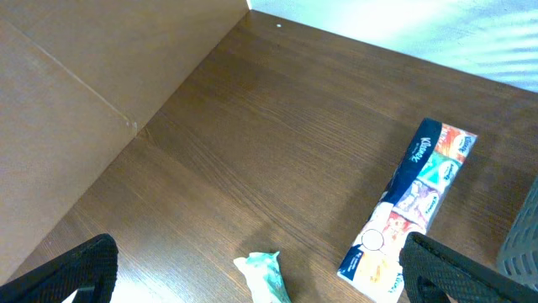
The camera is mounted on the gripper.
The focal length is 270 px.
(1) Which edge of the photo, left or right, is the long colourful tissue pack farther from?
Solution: Left.
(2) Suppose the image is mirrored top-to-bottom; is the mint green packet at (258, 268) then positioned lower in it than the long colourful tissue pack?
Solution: No.
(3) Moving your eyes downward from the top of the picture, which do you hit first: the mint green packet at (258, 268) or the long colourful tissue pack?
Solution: The long colourful tissue pack.
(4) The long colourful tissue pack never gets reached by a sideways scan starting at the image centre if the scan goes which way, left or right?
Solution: Left.
